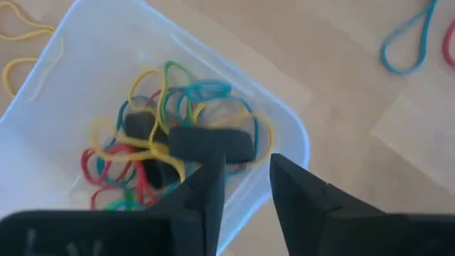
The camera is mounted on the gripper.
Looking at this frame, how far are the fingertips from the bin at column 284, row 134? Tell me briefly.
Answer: Measured at the fingertips, my distance to the bin at column 284, row 134 is 7.8 cm.
